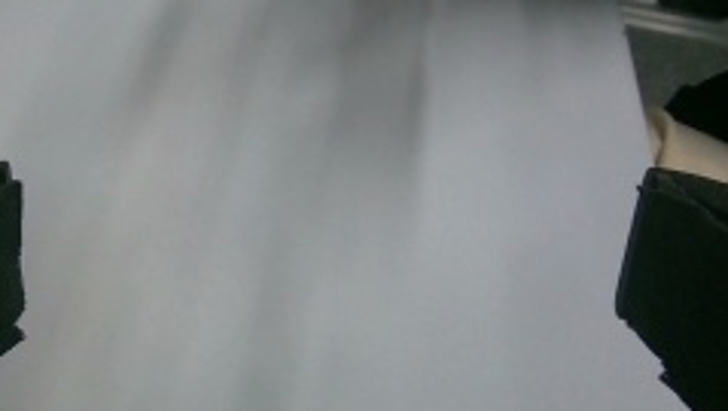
Give an estimate of the distance between the point at (251, 400) and the point at (284, 232). In centimetres, please. Leave out the unit.
6.4
Report the depth value at the point at (178, 31). In centimetres, please. Leave out the unit.
29.2
What's the 3D distance the point at (613, 144) to the point at (345, 217), in centimetres? Leave out the unit.
12.7
In terms of depth, which comes first from the camera: the point at (284, 232) or the point at (251, 400)?
point at (251, 400)
What's the depth to the point at (144, 196), in centimetres? Leave out the unit.
24.4
